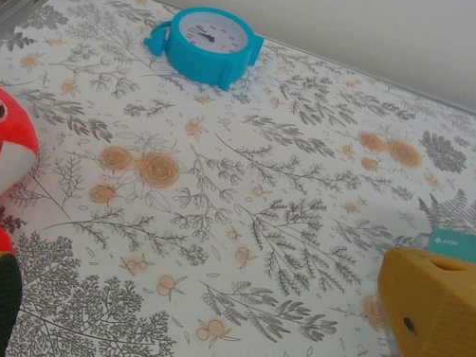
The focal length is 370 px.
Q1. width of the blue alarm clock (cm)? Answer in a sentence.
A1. From the image, the width of the blue alarm clock is estimated at 10.7 cm.

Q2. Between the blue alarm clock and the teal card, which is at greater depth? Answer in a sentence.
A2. Measured from the camera, the farther of the blue alarm clock and the teal card is the blue alarm clock.

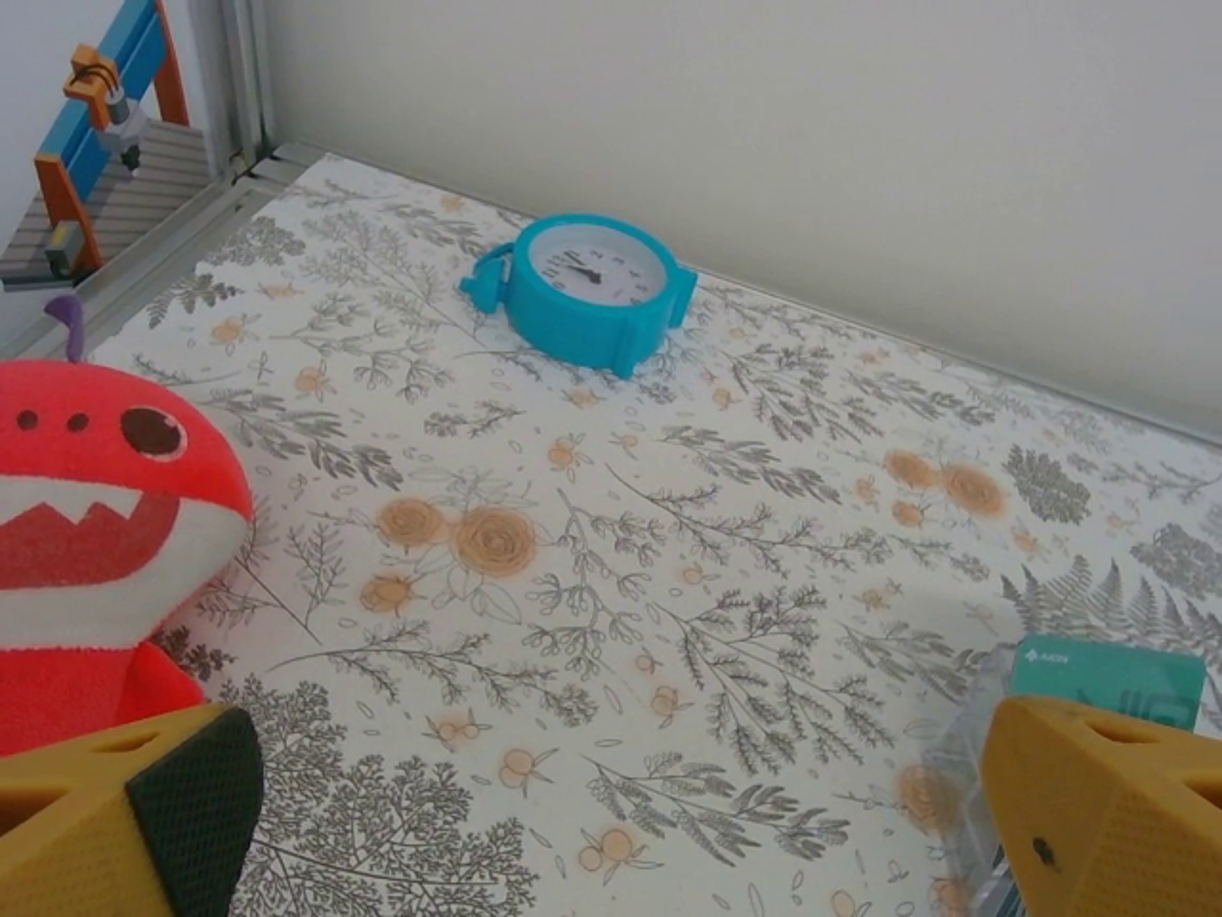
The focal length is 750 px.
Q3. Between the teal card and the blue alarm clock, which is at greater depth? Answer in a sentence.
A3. Measured from the camera, the farther of the teal card and the blue alarm clock is the blue alarm clock.

